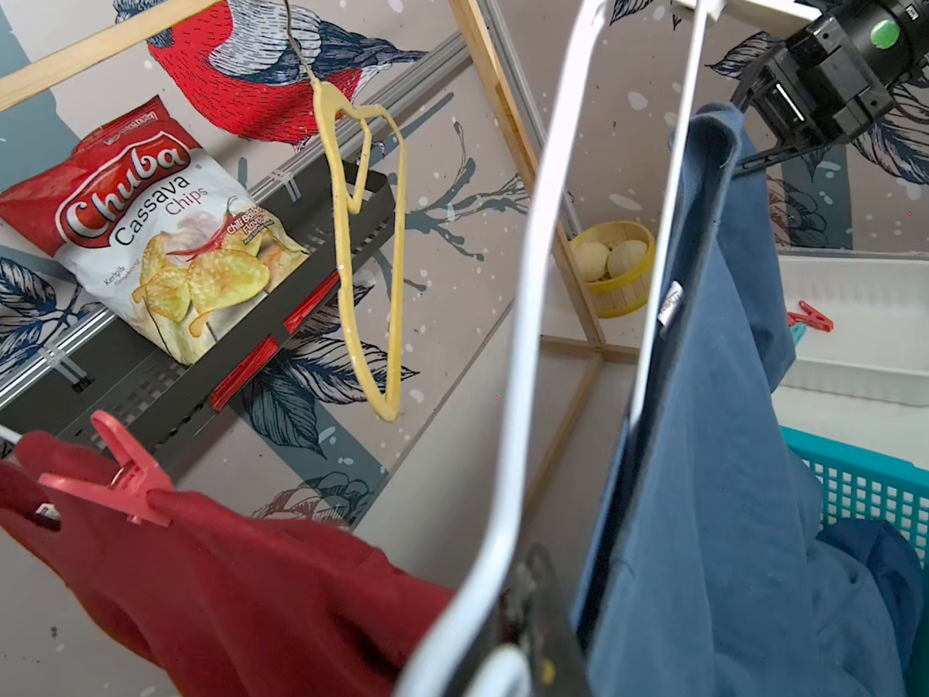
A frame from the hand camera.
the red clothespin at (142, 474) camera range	19 centimetres
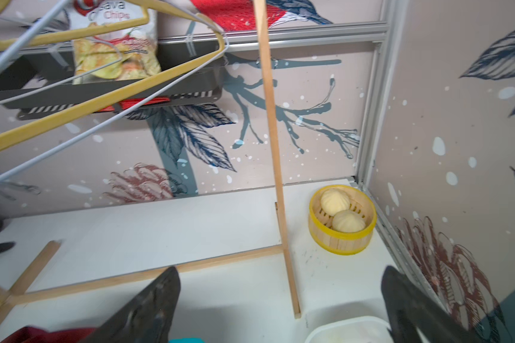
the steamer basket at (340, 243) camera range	46 centimetres
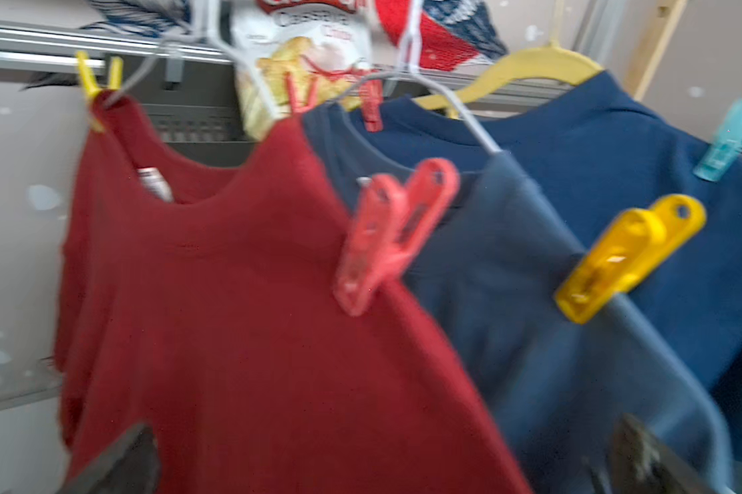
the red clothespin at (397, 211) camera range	12 centimetres
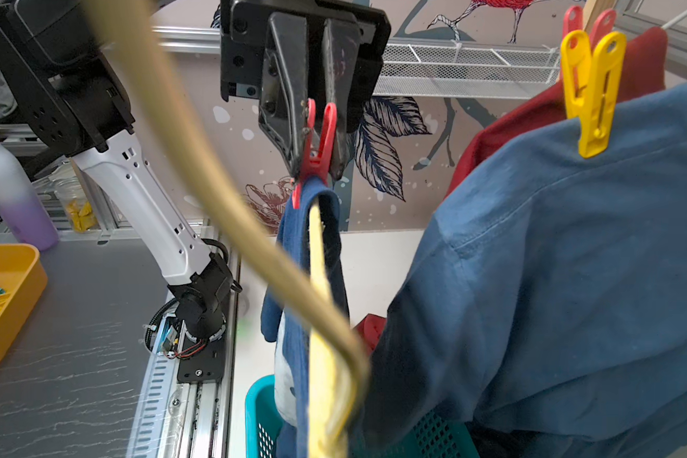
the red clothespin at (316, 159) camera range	17 centimetres
